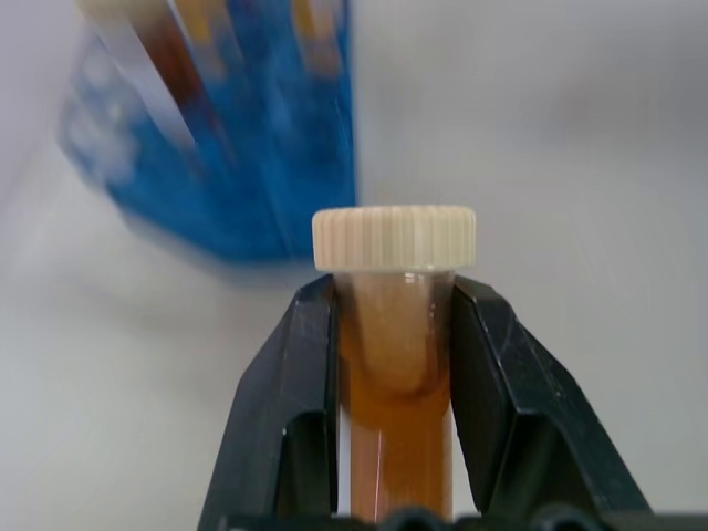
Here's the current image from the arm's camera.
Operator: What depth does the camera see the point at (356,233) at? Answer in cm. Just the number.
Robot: 8.1
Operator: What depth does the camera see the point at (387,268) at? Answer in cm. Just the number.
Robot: 8.0
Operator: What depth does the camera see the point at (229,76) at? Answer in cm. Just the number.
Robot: 21.6
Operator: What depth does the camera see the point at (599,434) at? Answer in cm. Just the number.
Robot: 5.9
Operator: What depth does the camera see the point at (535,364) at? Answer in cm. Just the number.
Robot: 6.6
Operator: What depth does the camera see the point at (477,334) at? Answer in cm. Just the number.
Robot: 7.3
